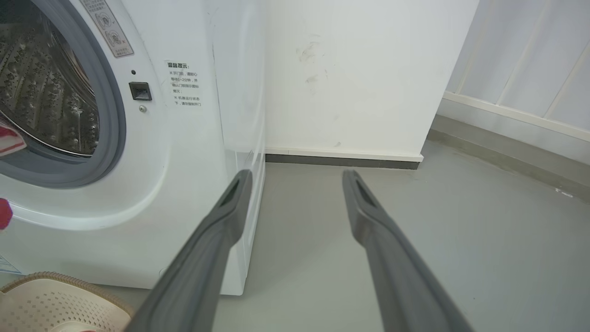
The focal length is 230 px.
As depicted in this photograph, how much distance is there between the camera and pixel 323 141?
965 millimetres

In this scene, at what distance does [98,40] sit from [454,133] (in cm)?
151.0

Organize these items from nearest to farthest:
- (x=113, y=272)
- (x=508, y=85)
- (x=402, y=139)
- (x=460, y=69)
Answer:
(x=113, y=272) → (x=402, y=139) → (x=508, y=85) → (x=460, y=69)

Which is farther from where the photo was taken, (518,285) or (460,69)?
(460,69)

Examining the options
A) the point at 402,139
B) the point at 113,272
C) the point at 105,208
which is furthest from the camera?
the point at 402,139

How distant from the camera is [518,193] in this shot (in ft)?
3.024

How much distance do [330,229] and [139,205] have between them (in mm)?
532

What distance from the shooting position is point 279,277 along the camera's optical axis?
585 mm

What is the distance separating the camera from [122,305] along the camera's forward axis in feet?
1.200

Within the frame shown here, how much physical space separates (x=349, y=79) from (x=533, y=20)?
3.197 ft

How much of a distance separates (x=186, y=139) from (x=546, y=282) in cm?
95.5

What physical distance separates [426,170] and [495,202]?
27.5 cm

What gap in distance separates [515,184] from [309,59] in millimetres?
1044

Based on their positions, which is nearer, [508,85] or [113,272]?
[113,272]

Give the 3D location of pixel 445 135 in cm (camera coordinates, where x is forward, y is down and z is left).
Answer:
(125.5, -15.8, -83.6)

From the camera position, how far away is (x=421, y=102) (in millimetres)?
879

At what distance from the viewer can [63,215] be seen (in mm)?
396

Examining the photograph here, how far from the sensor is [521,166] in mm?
1040

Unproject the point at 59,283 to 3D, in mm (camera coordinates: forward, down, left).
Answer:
(399, 223, 438)

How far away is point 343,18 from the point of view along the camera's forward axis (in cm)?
73.7

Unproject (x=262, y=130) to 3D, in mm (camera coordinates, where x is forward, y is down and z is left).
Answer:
(767, -113, 106)

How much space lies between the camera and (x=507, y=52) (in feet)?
3.577

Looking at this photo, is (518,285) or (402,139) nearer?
(518,285)
